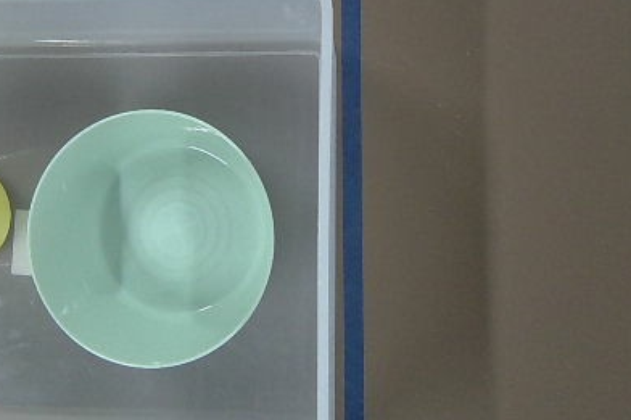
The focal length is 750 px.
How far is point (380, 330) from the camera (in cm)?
38.3
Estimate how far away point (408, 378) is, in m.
0.381
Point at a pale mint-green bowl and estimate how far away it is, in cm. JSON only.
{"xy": [148, 213], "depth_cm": 40.1}
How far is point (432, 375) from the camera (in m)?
0.379
